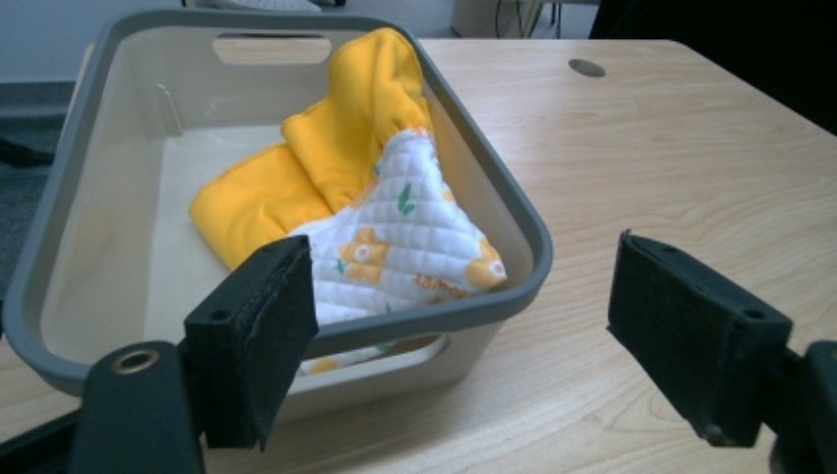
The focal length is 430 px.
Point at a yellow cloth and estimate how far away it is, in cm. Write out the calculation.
Position in the image: (301, 180)
Edges: (213, 250), (416, 60)
Span in the image = sqrt((416 - 213)^2 + (250 - 60)^2) = 278 px
Physical span ≈ 16.3 cm
Depth = focal length * physical span / span in the image = 430 * 16.3 / 278 = 25.2 cm
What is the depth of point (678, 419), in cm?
23.6
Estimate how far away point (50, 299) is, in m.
0.143
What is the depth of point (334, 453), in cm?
19.9
